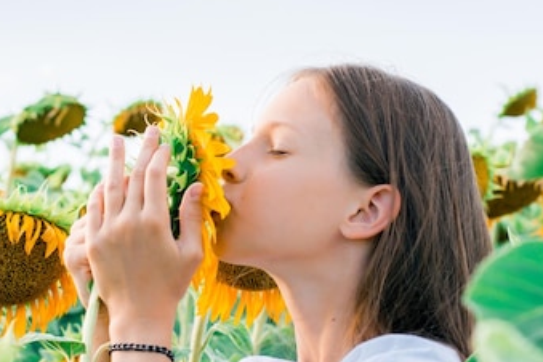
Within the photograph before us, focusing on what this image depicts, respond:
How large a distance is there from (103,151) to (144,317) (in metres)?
1.84

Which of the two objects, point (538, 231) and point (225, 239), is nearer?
point (225, 239)

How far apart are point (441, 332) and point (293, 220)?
296 mm

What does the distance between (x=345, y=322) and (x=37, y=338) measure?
0.56 m

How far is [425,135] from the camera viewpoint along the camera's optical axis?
5.72ft

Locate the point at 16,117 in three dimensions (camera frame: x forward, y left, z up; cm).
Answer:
(293, 65, 16)

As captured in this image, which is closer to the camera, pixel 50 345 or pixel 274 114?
pixel 50 345

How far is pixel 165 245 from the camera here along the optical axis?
1356 mm

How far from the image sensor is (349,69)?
1.73m

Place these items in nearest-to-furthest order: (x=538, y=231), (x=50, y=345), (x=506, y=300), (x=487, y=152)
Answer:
(x=506, y=300) < (x=50, y=345) < (x=487, y=152) < (x=538, y=231)

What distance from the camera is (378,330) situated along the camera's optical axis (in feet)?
5.22

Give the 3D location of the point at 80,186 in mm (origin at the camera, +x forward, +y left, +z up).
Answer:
(2483, 414, -12)

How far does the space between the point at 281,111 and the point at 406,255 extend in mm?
271

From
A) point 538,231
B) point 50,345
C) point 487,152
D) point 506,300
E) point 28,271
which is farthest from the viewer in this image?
point 538,231

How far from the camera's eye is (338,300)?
5.21 ft

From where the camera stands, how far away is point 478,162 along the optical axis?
2703 mm

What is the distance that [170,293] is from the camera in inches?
54.4

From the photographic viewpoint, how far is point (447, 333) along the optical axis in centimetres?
162

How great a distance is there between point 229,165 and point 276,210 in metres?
0.12

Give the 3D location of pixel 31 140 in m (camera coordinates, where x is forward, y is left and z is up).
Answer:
(2.98, 0.63, 0.11)

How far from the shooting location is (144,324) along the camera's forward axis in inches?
54.0

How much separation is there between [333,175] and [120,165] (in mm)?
308

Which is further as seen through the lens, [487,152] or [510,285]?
[487,152]
